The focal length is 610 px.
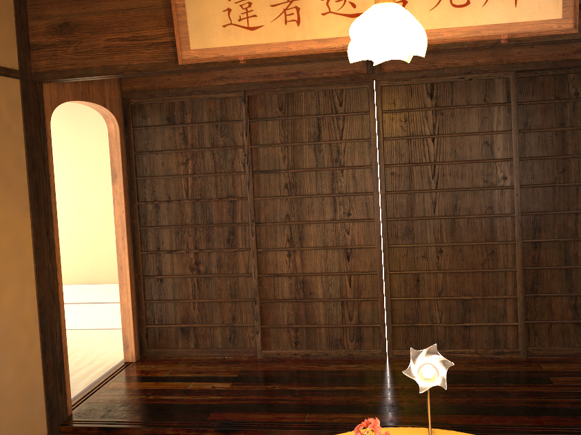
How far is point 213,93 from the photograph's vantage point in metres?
4.51

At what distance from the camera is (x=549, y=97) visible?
4.13 m

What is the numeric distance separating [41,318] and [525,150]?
329 cm

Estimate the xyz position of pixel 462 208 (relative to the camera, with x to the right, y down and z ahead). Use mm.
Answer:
(1207, -63, 4270)

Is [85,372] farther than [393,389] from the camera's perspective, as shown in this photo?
Yes

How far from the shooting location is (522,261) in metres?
4.22

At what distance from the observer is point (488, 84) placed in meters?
4.15

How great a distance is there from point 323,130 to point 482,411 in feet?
6.96

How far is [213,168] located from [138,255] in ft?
2.94

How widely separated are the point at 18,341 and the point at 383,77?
9.25ft

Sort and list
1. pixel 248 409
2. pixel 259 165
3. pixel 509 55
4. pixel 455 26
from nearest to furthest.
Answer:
pixel 455 26 < pixel 248 409 < pixel 509 55 < pixel 259 165

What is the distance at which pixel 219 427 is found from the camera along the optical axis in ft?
11.4

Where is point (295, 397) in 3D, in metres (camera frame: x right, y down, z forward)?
(0.03, 1.12, 3.85)

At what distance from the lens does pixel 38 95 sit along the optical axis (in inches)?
138

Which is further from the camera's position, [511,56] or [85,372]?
[85,372]

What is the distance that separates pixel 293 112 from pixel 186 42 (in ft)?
4.28

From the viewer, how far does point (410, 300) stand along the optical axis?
14.4 ft

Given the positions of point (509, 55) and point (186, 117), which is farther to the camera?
point (186, 117)

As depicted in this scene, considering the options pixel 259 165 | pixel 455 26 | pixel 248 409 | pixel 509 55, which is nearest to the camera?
pixel 455 26

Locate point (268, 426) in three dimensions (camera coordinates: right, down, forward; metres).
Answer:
(-0.12, 1.17, 3.47)

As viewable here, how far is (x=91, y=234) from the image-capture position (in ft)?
25.9

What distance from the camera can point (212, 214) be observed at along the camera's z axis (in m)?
4.63

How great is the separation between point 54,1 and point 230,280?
229 cm
